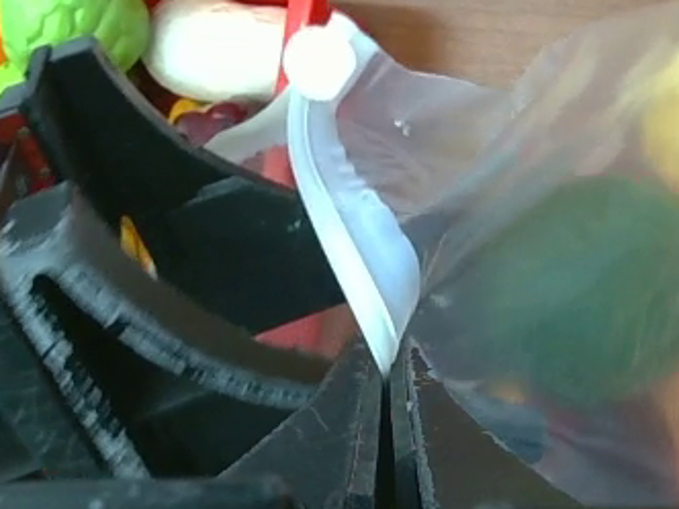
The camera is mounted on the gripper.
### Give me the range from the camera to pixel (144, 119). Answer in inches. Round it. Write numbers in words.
Nine inches.

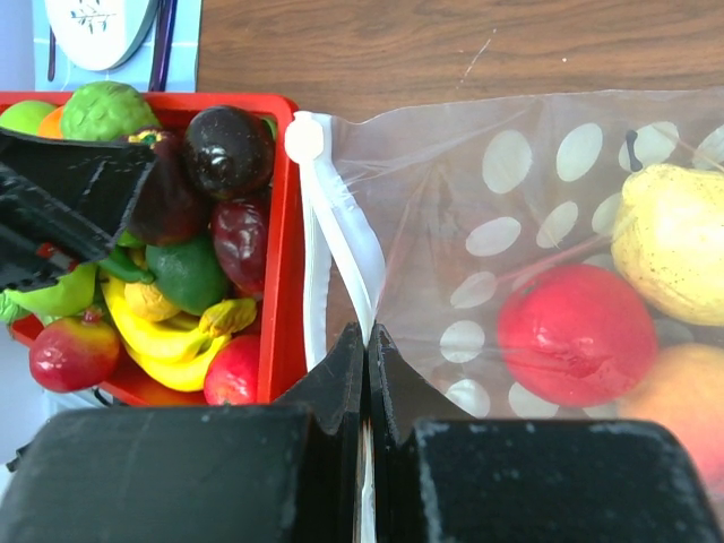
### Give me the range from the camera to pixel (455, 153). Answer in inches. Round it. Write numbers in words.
Twelve inches.

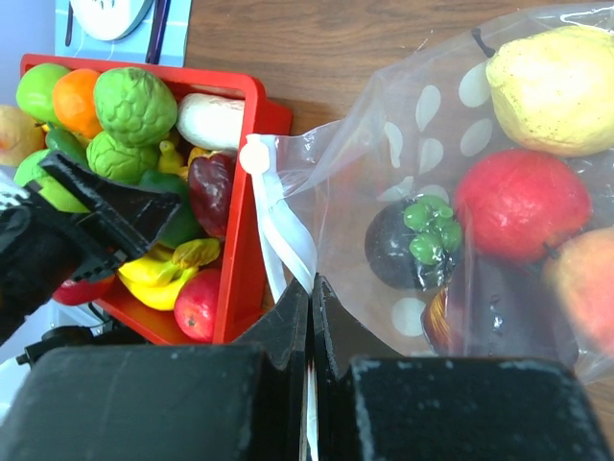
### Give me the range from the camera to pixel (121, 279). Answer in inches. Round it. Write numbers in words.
Eighteen inches.

